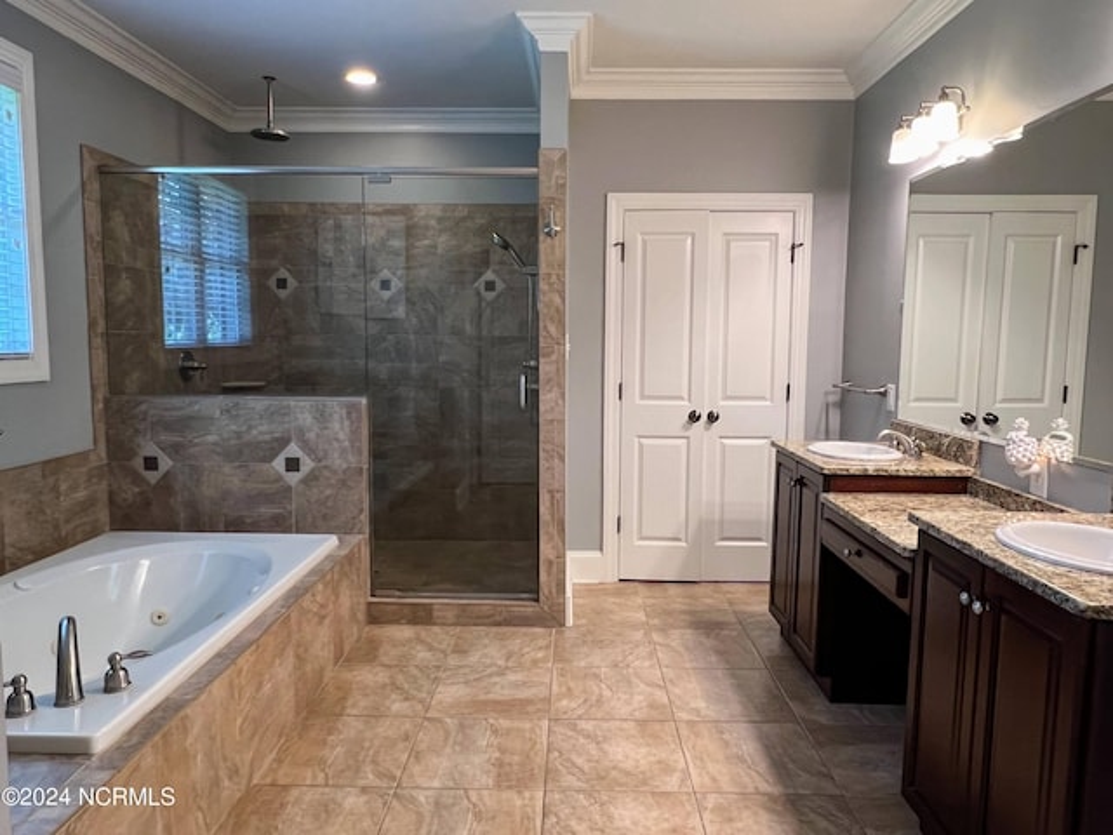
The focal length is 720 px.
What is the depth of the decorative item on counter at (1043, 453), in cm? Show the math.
Edges: (1018, 418), (1045, 498)
Physical size ≈ 25.9 cm
Size in pixels = √((1045 - 1018)² + (498 - 418)²) = 84 px
Depth = focal length × physical size / size in pixels = 720 × 25.9 / 84 = 222.0 cm
